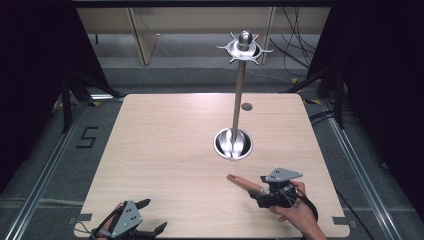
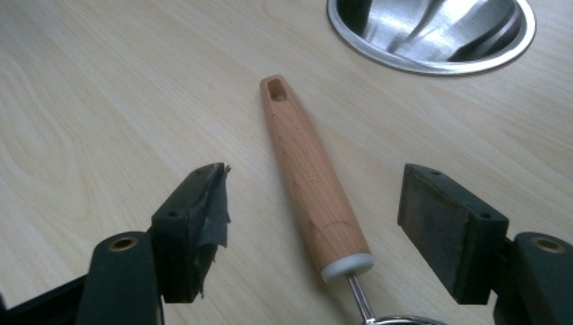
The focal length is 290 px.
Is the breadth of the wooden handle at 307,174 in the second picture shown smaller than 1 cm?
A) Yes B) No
B
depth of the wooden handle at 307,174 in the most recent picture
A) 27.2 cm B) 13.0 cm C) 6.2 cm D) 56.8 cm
B
